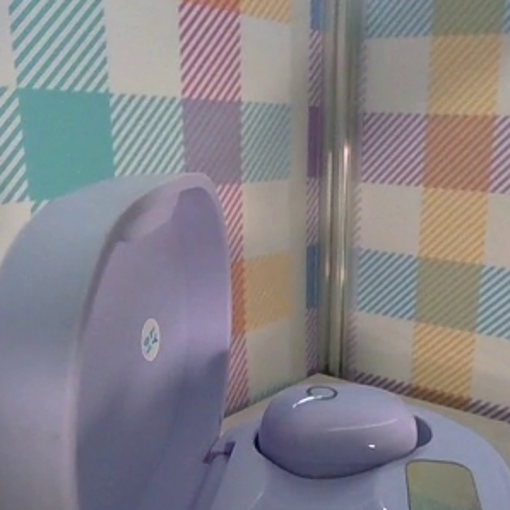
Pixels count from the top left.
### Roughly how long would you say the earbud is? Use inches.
close to 0.8 inches

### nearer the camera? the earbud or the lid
The closer one is the lid.

